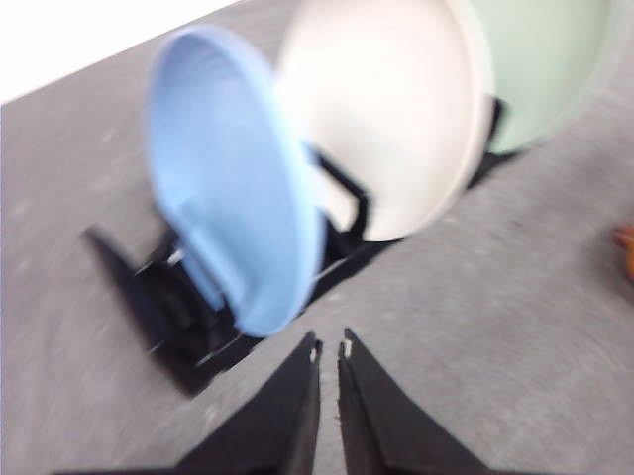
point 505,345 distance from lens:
0.330 meters.
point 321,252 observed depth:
0.377 meters.
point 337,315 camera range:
0.359 meters.
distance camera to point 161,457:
0.306 meters.
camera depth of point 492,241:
0.387 meters.
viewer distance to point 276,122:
0.233 meters.
